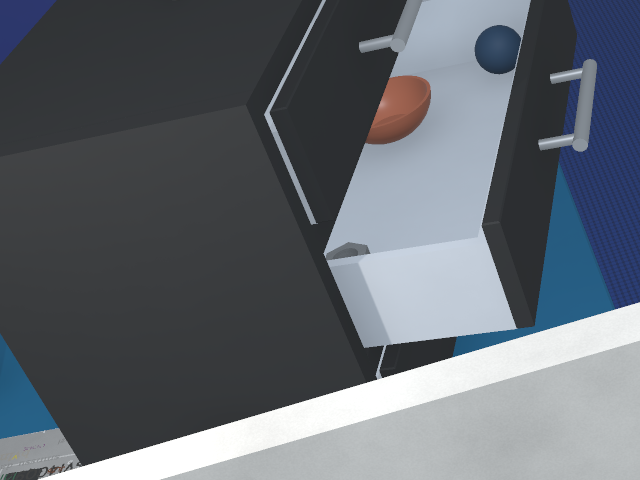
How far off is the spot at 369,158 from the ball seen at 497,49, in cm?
about 14.7 centimetres
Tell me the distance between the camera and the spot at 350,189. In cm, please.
about 103.8 centimetres
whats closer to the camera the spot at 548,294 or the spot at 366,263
the spot at 366,263
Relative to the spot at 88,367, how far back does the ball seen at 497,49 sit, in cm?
about 19.0 centimetres
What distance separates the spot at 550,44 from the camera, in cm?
about 100.2 centimetres
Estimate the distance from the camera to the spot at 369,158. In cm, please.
about 107.0 centimetres
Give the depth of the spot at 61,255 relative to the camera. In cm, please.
about 83.4 centimetres
